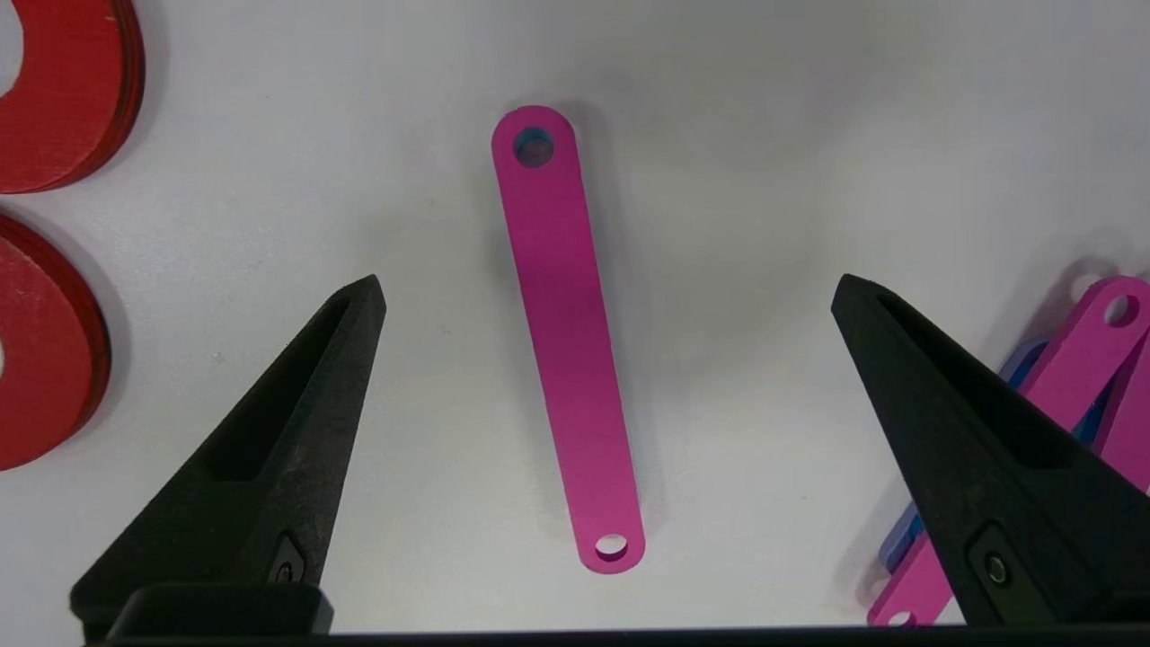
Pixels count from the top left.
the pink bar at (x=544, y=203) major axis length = 130 millimetres
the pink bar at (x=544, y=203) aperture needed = 20 millimetres
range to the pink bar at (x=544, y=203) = 139 millimetres
